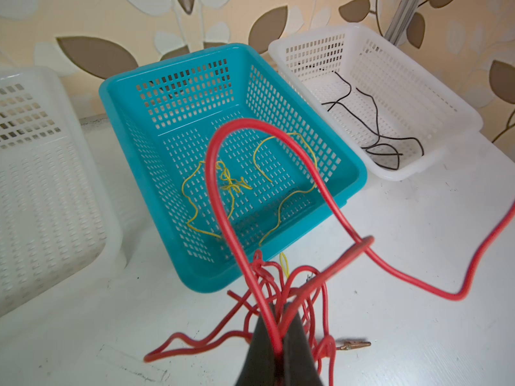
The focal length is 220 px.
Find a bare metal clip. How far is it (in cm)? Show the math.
Position in the image: (354, 345)
Endpoints: (341, 345), (370, 345)
Size in pixels = 370 - 341 = 29 px
Actual size ≈ 4.0 cm
Depth = focal length × actual size / size in pixels = 220 × 4.0 / 29 = 30.3 cm
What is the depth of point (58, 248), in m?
0.302
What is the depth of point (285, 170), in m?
0.407
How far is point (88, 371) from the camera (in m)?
0.249
